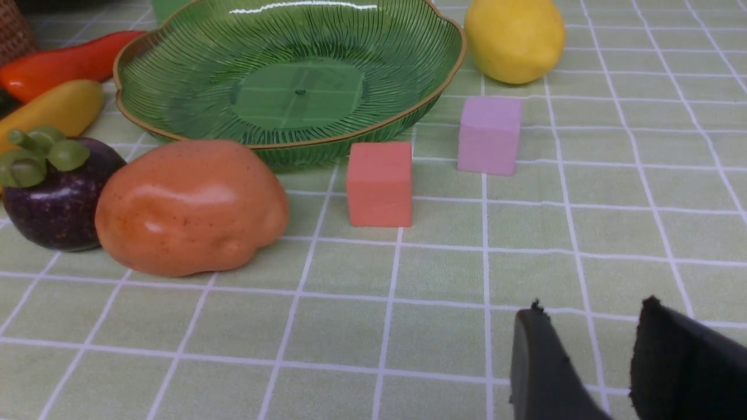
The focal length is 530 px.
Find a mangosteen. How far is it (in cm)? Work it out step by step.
Pixel: (58, 171)
Opposite edges: (36, 244), (69, 138)
Size in pixels = √((69 − 36)² + (244 − 138)²) = 111 px
Actual size ≈ 6.2 cm
Distance = focal length × actual size ÷ size in pixels = 530 × 6.2 ÷ 111 = 29.6 cm
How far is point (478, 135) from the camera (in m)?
0.311
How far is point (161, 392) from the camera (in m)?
0.236
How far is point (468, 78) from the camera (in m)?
0.422
